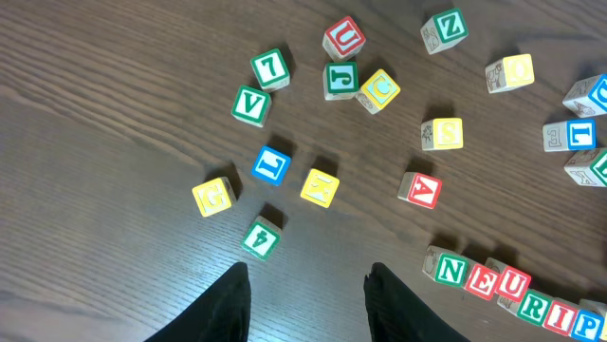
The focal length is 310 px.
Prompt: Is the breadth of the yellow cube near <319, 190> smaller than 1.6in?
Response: Yep.

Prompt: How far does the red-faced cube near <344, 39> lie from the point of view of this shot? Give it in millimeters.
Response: Around 299mm.

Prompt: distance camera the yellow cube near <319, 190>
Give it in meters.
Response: Around 0.300m.

